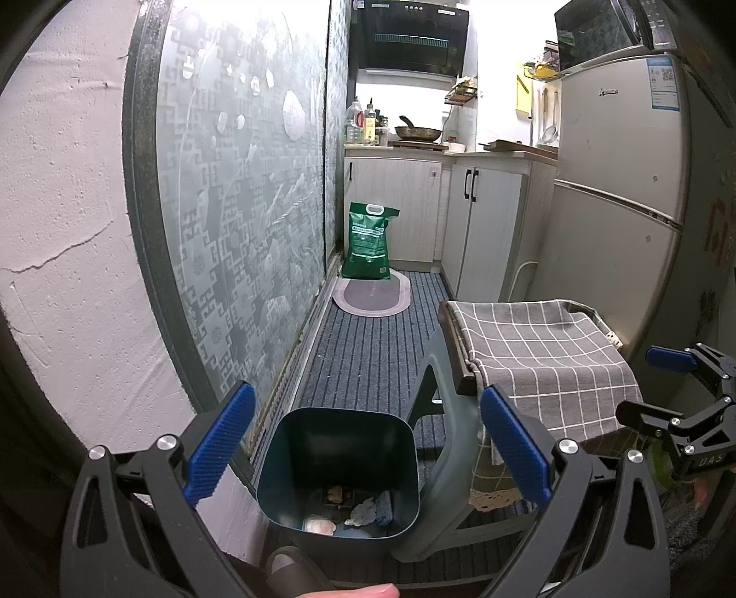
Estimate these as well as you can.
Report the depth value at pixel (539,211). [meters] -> 0.628 m or so.
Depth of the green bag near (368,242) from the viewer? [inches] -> Roughly 59.6 in.
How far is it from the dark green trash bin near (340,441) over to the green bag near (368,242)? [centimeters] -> Roughly 119.3 cm in a straight line.
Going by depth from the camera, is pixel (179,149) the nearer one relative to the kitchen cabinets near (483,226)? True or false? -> true
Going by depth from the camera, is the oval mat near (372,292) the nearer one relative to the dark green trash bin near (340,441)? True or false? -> false
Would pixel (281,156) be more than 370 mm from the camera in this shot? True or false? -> true
